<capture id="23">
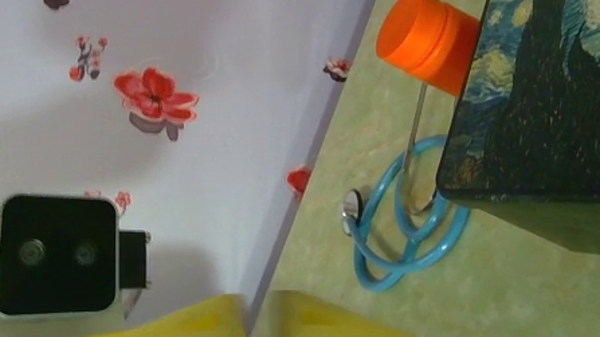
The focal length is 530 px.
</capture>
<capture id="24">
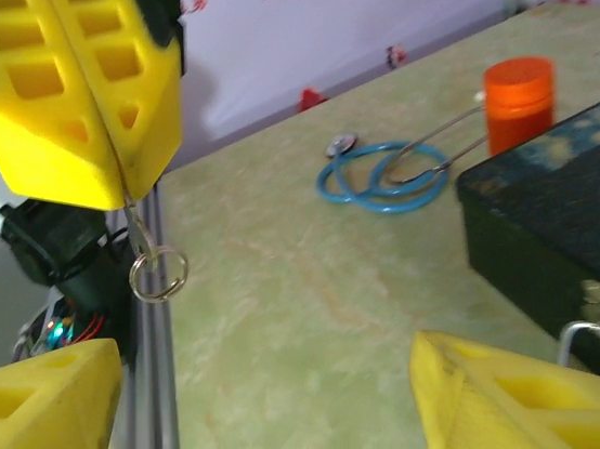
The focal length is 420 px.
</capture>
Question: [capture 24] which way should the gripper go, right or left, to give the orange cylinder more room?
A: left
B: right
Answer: A

